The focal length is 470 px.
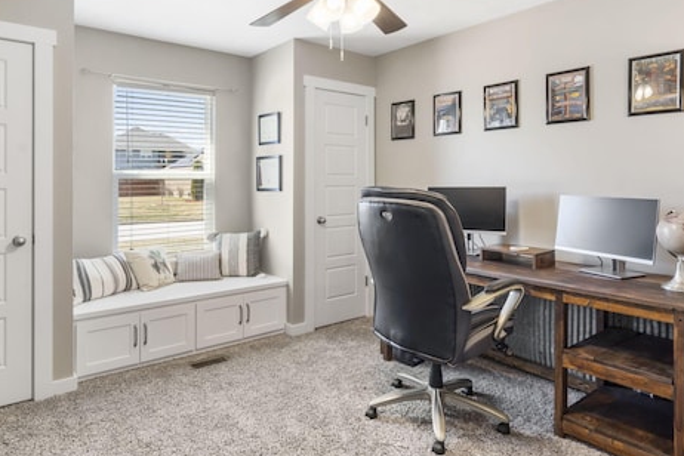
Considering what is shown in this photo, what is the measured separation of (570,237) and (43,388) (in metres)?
3.18

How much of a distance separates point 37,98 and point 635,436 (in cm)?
350

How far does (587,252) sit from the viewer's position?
9.07 feet

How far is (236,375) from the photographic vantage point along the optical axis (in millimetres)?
3087

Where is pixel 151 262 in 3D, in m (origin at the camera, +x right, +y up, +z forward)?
(-1.47, -0.26, 3.52)

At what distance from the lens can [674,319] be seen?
6.93 feet

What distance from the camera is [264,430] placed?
242 centimetres

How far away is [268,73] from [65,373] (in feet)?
9.06

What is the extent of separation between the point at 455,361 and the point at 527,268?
3.06 ft

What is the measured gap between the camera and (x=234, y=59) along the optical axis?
4113 mm

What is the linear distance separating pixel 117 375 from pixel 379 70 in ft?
10.7

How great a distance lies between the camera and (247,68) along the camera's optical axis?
13.8ft

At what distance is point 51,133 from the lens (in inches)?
101

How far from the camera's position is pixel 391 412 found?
2680 millimetres

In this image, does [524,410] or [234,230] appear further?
[234,230]

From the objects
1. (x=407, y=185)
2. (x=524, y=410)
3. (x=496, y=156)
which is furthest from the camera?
(x=407, y=185)

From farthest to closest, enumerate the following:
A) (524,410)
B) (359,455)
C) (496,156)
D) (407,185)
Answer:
1. (407,185)
2. (496,156)
3. (524,410)
4. (359,455)

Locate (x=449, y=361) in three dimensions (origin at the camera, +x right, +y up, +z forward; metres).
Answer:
(0.48, -0.61, 2.24)

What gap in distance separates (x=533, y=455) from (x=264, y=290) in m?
2.18

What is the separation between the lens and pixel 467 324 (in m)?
2.24

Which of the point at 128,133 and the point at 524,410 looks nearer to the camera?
the point at 524,410

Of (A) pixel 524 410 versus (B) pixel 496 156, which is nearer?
(A) pixel 524 410

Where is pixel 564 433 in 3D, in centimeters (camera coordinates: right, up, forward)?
(108, -99, 247)
